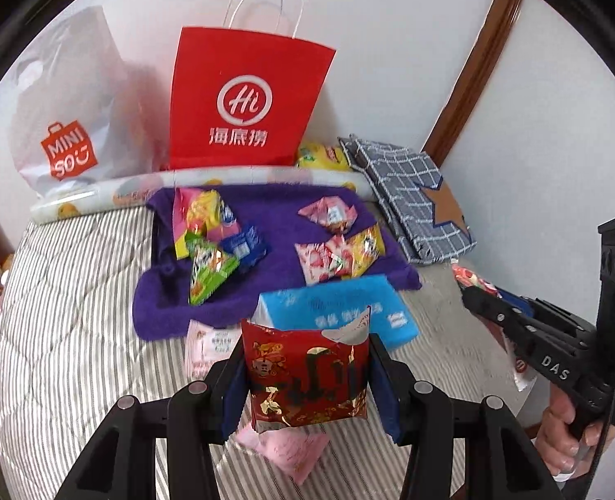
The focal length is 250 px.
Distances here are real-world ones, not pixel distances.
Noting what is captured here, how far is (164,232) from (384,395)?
0.304 metres

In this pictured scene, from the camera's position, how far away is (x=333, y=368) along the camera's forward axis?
0.294ft

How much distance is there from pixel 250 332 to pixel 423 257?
0.372m

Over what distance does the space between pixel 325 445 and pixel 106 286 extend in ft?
0.969

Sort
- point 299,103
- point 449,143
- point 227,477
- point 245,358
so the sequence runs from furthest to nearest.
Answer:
point 449,143 → point 299,103 → point 227,477 → point 245,358

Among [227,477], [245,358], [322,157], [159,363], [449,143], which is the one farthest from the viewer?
[449,143]

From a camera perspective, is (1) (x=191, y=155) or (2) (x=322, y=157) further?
(2) (x=322, y=157)

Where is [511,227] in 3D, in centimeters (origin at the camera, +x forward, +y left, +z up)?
(49.4, -52.1, 7.2)

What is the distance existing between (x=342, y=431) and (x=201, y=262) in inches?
8.62

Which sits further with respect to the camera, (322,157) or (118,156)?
(322,157)

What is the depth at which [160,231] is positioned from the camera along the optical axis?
279 millimetres

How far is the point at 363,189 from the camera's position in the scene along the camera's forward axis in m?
0.482

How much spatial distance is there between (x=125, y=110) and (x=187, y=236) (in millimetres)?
229

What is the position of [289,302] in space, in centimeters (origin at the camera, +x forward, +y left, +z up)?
(22.3, 1.6, -4.7)

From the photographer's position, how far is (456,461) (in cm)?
18.8

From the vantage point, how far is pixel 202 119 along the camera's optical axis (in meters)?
0.329

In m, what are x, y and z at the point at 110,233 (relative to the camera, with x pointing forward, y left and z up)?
(0.280, 0.281, 0.031)

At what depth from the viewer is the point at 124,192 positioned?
0.955 feet

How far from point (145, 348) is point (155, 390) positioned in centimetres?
4.5

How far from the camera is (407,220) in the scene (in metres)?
0.415

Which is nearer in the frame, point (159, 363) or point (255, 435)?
point (255, 435)

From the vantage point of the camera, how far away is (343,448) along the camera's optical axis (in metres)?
0.187

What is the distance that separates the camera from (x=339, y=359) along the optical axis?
0.297 feet
